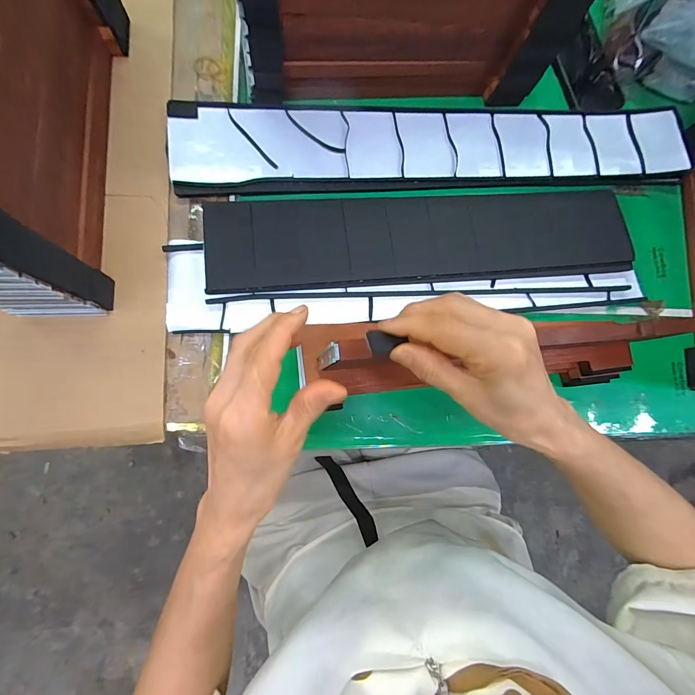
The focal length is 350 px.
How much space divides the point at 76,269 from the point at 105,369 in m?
0.10

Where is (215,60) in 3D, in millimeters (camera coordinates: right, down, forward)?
(-157, -342, 413)

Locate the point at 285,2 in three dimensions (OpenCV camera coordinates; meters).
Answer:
(-0.058, -0.324, 0.325)

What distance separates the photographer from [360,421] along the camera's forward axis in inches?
14.47

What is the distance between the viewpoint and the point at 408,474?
0.46m

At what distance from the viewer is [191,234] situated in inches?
14.70

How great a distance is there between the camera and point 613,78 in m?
0.48

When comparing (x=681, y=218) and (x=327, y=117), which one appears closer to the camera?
(x=327, y=117)

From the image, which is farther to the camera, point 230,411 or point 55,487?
point 55,487

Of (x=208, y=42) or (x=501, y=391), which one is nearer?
(x=501, y=391)

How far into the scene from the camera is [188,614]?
0.697 feet

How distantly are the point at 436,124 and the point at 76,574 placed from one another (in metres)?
1.26

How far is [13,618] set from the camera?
2.784 ft

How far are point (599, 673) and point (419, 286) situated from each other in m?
0.32

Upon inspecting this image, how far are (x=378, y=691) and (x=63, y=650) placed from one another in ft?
3.82

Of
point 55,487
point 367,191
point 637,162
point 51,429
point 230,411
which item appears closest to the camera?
point 230,411

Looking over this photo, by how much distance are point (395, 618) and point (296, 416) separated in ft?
0.43

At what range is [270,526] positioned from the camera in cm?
42.9

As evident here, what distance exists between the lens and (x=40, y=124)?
278 millimetres

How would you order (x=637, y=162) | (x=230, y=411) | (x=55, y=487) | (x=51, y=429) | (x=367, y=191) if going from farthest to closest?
(x=55, y=487) → (x=637, y=162) → (x=367, y=191) → (x=51, y=429) → (x=230, y=411)

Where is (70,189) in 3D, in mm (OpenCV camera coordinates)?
(-251, -143, 314)

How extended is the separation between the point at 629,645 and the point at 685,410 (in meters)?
0.36

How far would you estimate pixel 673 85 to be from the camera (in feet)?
1.58
